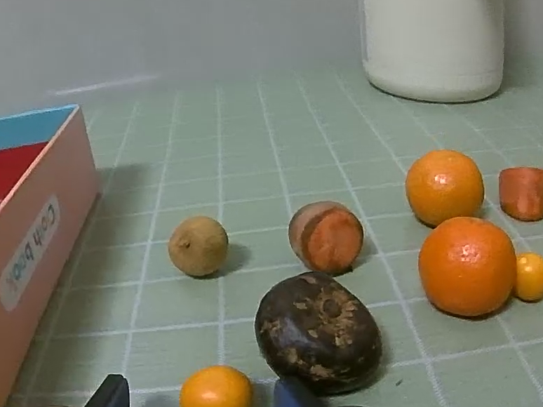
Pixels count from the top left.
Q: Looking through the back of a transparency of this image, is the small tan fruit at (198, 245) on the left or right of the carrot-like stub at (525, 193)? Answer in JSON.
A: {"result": "right"}
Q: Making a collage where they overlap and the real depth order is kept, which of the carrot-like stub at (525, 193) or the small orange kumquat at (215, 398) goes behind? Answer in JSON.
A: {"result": "the carrot-like stub"}
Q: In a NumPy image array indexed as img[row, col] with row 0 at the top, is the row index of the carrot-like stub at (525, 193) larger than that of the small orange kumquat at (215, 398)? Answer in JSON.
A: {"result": "no"}
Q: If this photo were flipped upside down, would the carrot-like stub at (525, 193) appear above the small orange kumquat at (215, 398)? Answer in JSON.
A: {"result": "no"}
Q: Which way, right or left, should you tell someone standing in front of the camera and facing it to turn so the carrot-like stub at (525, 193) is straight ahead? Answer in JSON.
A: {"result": "left"}
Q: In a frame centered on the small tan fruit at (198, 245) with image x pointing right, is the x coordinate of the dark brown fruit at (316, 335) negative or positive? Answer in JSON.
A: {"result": "positive"}
